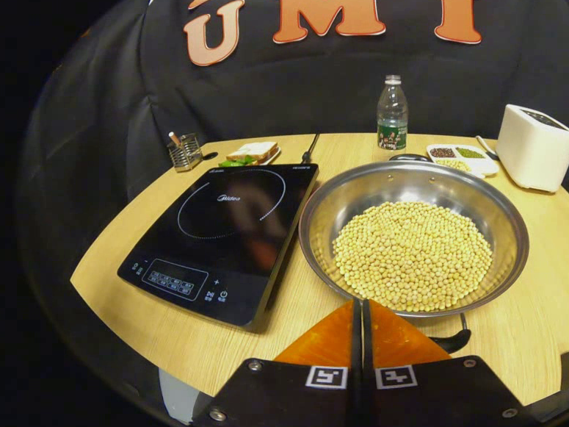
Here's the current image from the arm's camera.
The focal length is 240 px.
The direct distance between the shiny metal pot at (412, 189) and the smooth white plastic toaster at (537, 147) works out to 26.1 cm.
The range from the camera to the smooth white plastic toaster at (537, 147) is 19.8 cm.
The image puts the spot at (180, 131) at a depth of 89.4 cm.
In the comparison between the spot at (294, 92) and the shiny metal pot at (412, 189), the closer to the camera is the shiny metal pot at (412, 189).
The spot at (533, 143) and the spot at (211, 201) are 54.1 cm apart.
The range from the camera to the spot at (169, 209) is 35.7 cm.
In the depth comparison of the spot at (535, 102) and the spot at (533, 143), the closer one is the spot at (533, 143).
